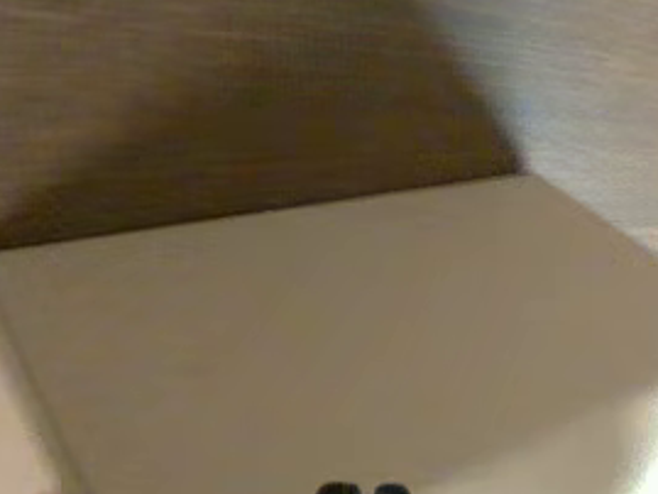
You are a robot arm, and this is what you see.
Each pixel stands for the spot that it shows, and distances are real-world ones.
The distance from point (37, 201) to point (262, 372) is 67 millimetres.
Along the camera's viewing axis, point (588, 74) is 273 millimetres out.
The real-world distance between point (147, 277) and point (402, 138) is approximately 92 millimetres.
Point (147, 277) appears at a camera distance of 184 millimetres.
